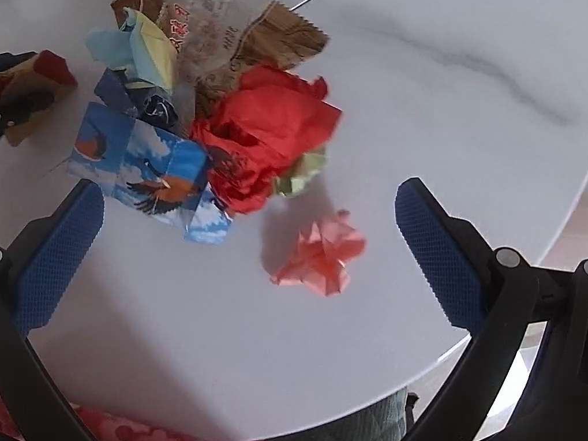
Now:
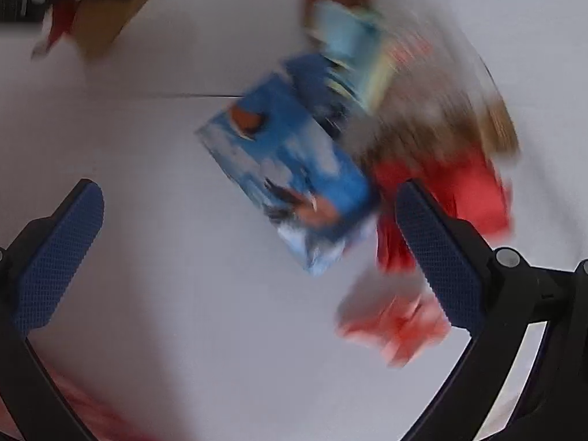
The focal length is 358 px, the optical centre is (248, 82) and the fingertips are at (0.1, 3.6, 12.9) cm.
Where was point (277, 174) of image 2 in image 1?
[131, 175]
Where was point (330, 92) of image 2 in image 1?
[135, 92]
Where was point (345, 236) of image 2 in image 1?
[203, 198]
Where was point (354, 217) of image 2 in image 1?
[202, 180]
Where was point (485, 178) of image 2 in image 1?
[282, 87]
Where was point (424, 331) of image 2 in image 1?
[340, 253]
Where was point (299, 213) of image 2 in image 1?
[159, 196]
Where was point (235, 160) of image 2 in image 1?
[101, 180]
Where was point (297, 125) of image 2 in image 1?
[127, 130]
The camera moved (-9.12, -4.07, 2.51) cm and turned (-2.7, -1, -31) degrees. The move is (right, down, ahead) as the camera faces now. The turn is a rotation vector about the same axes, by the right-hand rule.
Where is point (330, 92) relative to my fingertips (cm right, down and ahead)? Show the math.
Same point in image 1: (135, 92)
Lens distortion: small
Corrected for the turn = (135, 92) rotated by (2.7, 1, 31) degrees = (157, 18)
Disparity in x = 157 - 330 = -173 px
Pixels from centre = 157 - 248 = -91 px
Depth = (focal length · move right - pixels from centre · move ahead) / disparity = (358 · (-9.12) - (-91) · 2.51) / (-173) = (-3264.96 - (-228.41)) / (-173) = -3036.55 / (-173) = 17.6 cm
Right of the camera = (x - centre x) · depth / focal length = (330 - 248) · 17.6 / 358 = 4.0 cm
Down from the camera = (y - centre y) · depth / focal length = (92 - 82) · 17.6 / 358 = 0.5 cm
From the fingertips = (right, down, depth) - fingertips = (4.0, 0.5, 17.6) - (0.1, 3.6, 12.9) = (3.9, -3.1, 4.7) cm
Between the fingers? no
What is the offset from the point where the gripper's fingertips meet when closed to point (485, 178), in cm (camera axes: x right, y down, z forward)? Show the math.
Same point in image 1: (282, 87)
Lens distortion: too large to triangulate
Depth ≈ 12.9 cm
Right of the camera ≈ 10.6 cm
Down from the camera ≈ 4.3 cm
From the fingertips = (right, down, depth) - fingertips = (10.6, 4.3, 12.9) - (0.1, 3.6, 12.9) = (10.5, 0.7, 0.0) cm
Between the fingers? no
